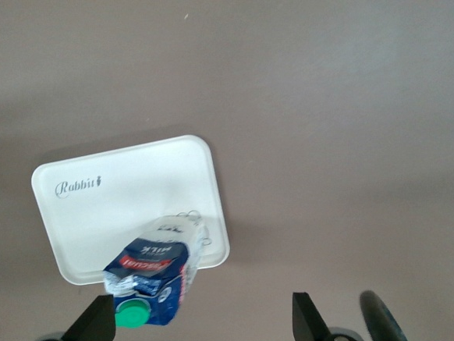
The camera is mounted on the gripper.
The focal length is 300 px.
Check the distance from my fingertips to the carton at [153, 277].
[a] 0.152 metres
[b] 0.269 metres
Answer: [a] 0.152 metres
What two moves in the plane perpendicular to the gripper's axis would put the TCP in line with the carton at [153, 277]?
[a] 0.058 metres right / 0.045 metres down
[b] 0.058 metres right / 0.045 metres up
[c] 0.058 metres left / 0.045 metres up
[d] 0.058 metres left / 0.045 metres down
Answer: [d] 0.058 metres left / 0.045 metres down
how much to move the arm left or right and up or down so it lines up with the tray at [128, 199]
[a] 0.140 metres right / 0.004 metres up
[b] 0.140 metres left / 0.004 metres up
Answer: [b] 0.140 metres left / 0.004 metres up
